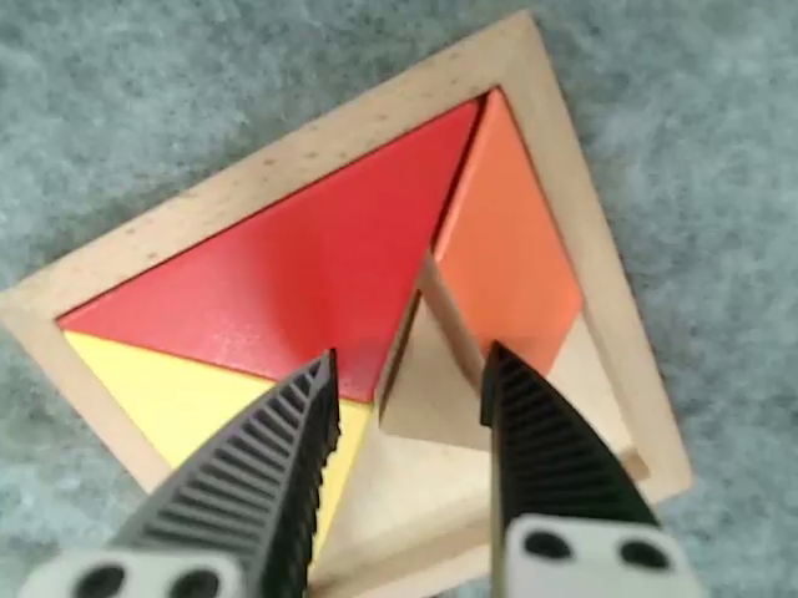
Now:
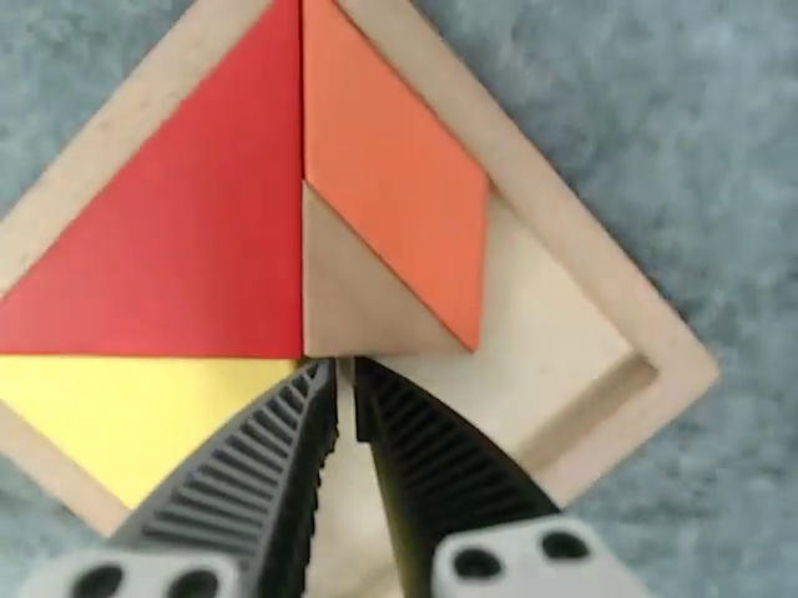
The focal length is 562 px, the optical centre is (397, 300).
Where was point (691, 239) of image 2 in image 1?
[716, 354]
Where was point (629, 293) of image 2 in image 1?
[656, 391]
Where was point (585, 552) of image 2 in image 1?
on the gripper
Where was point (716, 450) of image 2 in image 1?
[671, 515]
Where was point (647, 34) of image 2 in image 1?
[747, 180]
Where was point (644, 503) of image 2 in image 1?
hidden
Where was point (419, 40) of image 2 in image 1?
[562, 140]
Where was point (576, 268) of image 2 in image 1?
[622, 361]
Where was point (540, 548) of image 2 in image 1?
on the gripper
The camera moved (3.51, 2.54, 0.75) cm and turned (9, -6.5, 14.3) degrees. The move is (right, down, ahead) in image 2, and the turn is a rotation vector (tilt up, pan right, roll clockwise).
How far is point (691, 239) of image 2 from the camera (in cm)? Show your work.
In image 1: (716, 354)
Lens distortion: small
Without the rotation = (716, 354) rotated by (-9, 6.5, -14.3) degrees = (828, 354)
Parallax in x = 828 - 691 = 137 px
Pixels from centre = 828 - 397 = 431 px
Depth = (focal length · move right - pixels from centre · move ahead) / parallax = (562 · 3.51 - 431 · 0.75) / 137 = (1972.62 - 323.25) / 137 = 1649.37 / 137 = 12.0 cm
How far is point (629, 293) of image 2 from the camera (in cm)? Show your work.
In image 1: (656, 391)
Lens distortion: small
Without the rotation = (656, 391) rotated by (-9, 6.5, -14.3) degrees = (775, 410)
Parallax in x = 775 - 629 = 146 px
Pixels from centre = 775 - 397 = 378 px
Depth = (focal length · move right - pixels from centre · move ahead) / parallax = (562 · 3.51 - 378 · 0.75) / 146 = (1972.62 - 283.5) / 146 = 1689.12 / 146 = 11.6 cm
